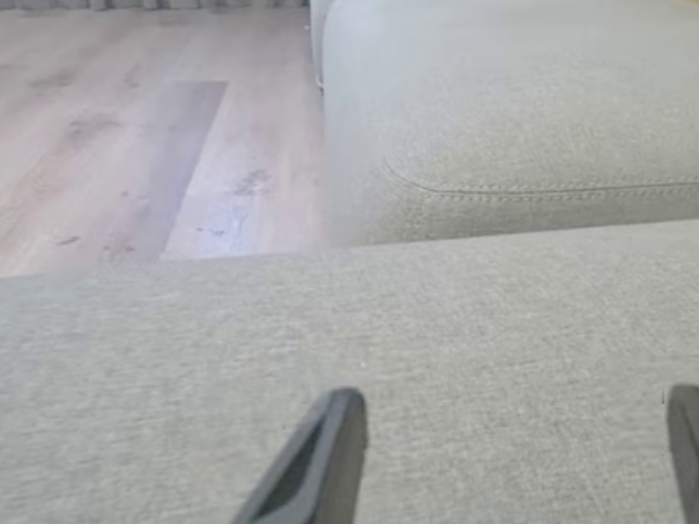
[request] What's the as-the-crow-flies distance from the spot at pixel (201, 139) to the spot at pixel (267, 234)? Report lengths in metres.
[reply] 0.554 m
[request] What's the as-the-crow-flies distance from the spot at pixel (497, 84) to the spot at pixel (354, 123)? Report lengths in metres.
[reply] 0.137 m
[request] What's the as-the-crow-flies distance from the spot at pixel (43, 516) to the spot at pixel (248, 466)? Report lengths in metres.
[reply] 0.043 m
